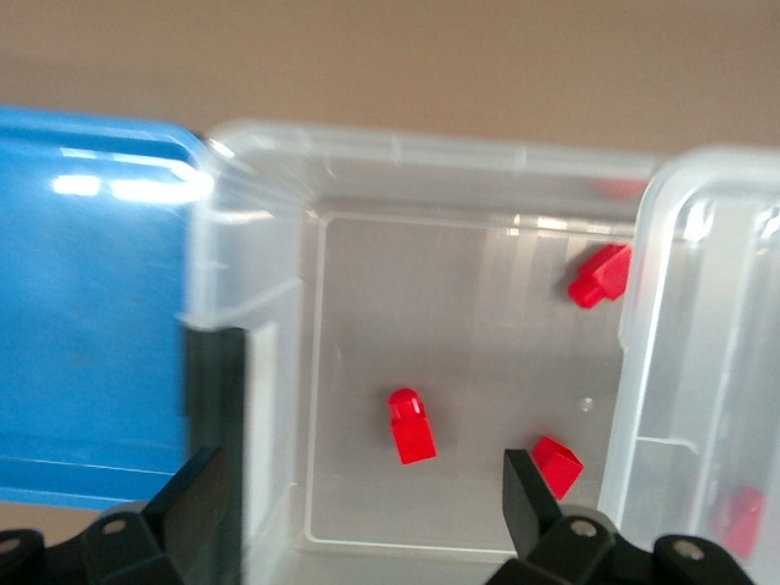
Input: vertical offset, wrist-cam image, gripper line to the box seen at (402,151)
In mm, please. Roughly is fine. Return JSON. Use signs: + is down.
Output: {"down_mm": -127}
Input: What horizontal-and-vertical displacement aligns the gripper with the blue tray seen at (85,306), in mm? Roughly is fine. Return JSON. Positive means right and down.
Output: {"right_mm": -263, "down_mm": -32}
Input: Is the box seen at (402,151) on the left or right of the gripper as seen in the photo? Return JSON.
Output: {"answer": "right"}
Input: What's the along-axis gap between the gripper tips and the blue tray seen at (85,306), in mm? Roughly is fine. Return JSON.
Output: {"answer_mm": 254}
Input: Approach-axis distance from fingertips to the box seen at (402,151), please. In mm, please. Roughly is fine. Return JSON.
Output: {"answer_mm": 75}
